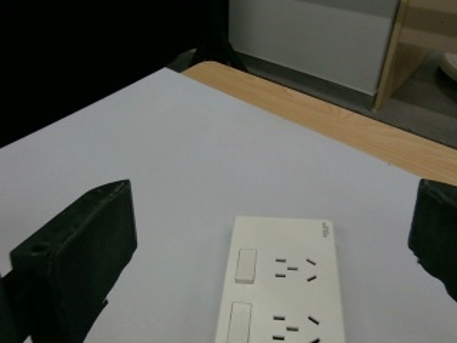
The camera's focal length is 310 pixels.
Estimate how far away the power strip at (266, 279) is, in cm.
22.9
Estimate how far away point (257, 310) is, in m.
0.21
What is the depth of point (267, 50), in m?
1.69
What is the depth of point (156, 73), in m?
0.54
